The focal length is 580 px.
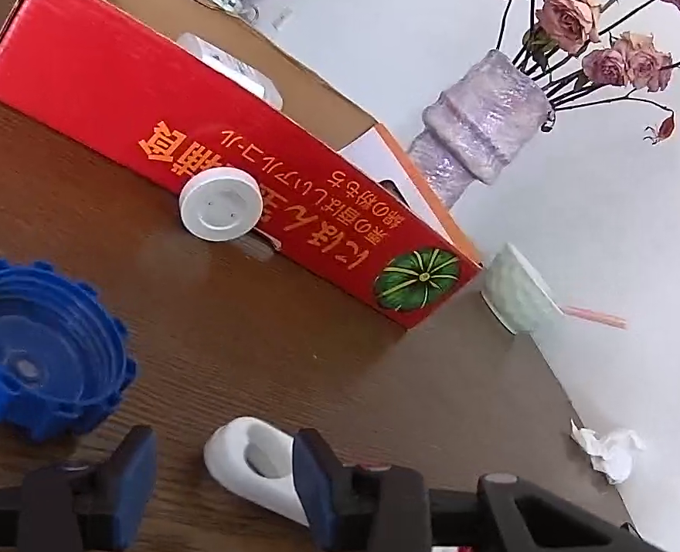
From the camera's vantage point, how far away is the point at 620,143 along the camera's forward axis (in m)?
0.812

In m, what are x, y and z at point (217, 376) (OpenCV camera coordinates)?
(-0.046, 0.038, 0.213)

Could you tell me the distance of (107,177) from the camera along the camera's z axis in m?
0.252

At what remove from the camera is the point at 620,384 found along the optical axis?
0.684m

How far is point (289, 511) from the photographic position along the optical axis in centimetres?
16.7

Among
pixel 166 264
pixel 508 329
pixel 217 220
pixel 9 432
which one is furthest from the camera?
pixel 508 329

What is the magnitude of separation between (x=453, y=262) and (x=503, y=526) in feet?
0.976

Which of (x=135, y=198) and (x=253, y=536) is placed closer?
(x=253, y=536)

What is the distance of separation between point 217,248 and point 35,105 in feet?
0.375

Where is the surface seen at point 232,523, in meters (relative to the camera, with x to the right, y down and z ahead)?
(-0.031, 0.077, 0.167)

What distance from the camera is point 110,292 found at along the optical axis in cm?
19.9

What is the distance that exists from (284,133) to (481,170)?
0.513 meters

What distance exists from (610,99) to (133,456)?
3.094 feet

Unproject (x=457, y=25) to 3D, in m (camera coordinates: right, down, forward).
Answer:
(0.291, -0.572, 1.235)

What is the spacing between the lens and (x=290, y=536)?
18.1cm

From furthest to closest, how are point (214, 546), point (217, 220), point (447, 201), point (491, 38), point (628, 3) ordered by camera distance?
point (491, 38), point (628, 3), point (447, 201), point (217, 220), point (214, 546)

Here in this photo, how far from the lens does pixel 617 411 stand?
673 mm

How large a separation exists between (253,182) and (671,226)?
670 mm

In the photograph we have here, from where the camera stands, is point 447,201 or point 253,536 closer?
point 253,536

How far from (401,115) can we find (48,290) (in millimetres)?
1193

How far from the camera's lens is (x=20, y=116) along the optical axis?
232mm

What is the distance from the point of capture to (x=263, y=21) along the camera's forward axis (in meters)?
1.975

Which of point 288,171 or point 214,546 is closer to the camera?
point 214,546
